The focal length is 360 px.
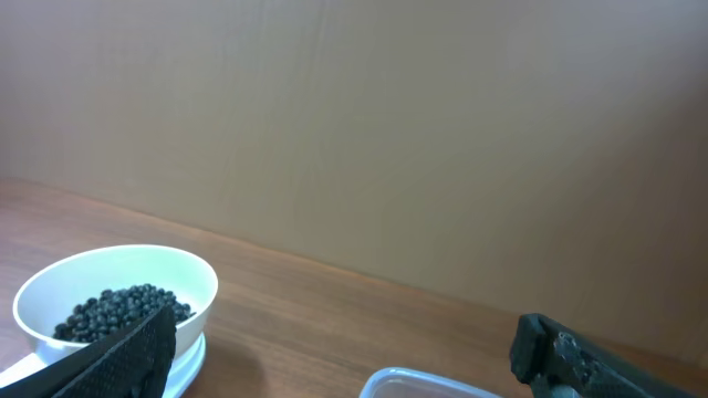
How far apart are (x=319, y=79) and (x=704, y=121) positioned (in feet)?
1.823

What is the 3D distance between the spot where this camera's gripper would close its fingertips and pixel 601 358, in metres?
0.055

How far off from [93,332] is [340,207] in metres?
0.393

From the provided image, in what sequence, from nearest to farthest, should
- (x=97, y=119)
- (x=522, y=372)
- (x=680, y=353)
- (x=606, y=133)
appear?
(x=522, y=372) < (x=606, y=133) < (x=680, y=353) < (x=97, y=119)

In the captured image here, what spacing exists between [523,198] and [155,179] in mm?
677

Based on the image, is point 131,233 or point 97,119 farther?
point 97,119

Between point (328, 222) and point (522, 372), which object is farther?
point (328, 222)

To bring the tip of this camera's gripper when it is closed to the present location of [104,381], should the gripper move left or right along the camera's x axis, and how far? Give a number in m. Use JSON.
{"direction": "left", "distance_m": 0.047}

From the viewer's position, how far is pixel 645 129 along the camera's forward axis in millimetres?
510

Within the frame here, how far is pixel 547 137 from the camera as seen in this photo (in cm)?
54.0

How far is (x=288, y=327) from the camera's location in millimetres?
488

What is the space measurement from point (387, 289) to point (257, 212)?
0.280m

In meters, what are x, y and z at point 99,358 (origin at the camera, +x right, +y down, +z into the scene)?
(-0.048, 0.030, 0.067)

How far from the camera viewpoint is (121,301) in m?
0.376

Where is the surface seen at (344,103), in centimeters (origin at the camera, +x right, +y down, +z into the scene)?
(-0.9, -15.6, 58.8)

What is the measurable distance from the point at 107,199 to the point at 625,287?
0.980 metres

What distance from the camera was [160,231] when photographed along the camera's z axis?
66.9cm

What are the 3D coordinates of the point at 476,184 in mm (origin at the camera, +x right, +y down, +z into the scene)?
(204, -23, 582)

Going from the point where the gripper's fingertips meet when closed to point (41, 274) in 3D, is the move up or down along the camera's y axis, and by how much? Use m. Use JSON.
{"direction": "down", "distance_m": 0.038}

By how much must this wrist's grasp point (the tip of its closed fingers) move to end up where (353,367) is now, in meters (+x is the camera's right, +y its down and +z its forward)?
(0.004, 0.175, 0.349)

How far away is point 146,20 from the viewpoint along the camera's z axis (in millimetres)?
615

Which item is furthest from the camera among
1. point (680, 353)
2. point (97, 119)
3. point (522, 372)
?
point (97, 119)

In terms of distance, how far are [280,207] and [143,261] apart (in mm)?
277

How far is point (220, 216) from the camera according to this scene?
2.288 feet

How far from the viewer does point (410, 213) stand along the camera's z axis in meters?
0.619

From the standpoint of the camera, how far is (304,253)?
26.91 inches

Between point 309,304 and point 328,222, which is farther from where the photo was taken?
point 328,222
